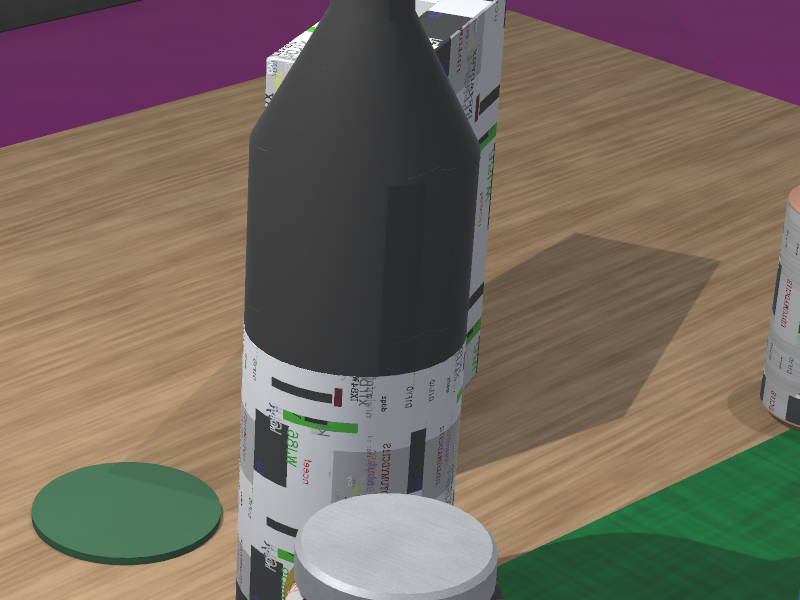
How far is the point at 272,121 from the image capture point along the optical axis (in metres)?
0.814

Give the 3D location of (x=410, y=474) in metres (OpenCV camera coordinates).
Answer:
(0.004, 0.068, 0.851)

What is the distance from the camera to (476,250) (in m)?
1.133

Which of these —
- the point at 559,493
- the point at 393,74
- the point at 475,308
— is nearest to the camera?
the point at 393,74

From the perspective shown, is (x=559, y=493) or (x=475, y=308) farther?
(x=475, y=308)

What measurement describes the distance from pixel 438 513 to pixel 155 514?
11.85 inches

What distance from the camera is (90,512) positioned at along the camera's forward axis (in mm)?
1020

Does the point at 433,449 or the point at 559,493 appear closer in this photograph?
the point at 433,449

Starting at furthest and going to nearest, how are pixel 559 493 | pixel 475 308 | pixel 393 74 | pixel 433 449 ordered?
1. pixel 475 308
2. pixel 559 493
3. pixel 433 449
4. pixel 393 74

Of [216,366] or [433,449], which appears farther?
[216,366]

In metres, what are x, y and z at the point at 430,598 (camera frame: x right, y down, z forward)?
(0.010, 0.096, 0.704)

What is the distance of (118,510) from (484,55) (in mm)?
284

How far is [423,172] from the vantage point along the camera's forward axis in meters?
0.799

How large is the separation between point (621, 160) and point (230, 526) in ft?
1.818

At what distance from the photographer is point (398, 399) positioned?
83.4 centimetres

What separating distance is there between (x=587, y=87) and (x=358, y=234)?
84.3 cm

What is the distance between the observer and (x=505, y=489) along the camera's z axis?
1070 mm

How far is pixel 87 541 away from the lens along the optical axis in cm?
99.6

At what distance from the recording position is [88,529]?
100.6 cm

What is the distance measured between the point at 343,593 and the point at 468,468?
38.5 centimetres

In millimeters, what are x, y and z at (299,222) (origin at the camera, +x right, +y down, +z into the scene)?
(-37, -29, 806)

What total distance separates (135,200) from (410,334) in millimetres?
581

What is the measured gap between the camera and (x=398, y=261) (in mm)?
808
